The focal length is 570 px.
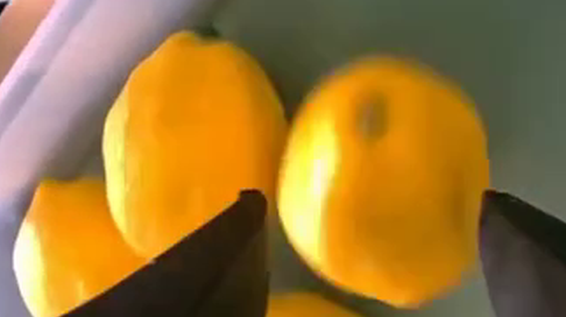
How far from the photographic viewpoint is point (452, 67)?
153mm

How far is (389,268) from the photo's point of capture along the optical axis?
0.129 m

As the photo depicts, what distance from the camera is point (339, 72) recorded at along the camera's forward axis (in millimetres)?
166

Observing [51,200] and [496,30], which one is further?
[51,200]

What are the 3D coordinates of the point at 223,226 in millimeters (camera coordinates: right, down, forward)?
(-9, 10, 90)

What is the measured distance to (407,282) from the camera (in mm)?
130

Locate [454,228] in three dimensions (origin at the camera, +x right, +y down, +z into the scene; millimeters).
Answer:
(39, 16, 127)

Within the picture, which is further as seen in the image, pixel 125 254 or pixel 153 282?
pixel 125 254

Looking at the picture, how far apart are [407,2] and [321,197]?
0.061 metres

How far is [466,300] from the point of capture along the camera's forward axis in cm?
18.3

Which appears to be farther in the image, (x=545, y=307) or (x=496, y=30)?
(x=496, y=30)

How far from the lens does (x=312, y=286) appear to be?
19.4cm

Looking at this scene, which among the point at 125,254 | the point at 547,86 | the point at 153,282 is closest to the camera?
the point at 153,282

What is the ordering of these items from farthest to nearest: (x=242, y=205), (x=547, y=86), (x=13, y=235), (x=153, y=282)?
(x=13, y=235)
(x=547, y=86)
(x=242, y=205)
(x=153, y=282)

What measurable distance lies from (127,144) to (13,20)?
0.097 metres

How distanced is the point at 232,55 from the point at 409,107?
0.051m

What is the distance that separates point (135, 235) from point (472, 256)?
0.271 ft

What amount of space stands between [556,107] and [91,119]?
14.0 cm

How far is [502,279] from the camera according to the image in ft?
0.305

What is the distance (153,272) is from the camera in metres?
0.074

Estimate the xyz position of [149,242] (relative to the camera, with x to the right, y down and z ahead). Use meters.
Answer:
(-0.033, 0.021, 0.146)

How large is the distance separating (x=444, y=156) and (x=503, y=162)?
0.144 feet

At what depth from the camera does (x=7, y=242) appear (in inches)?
8.27
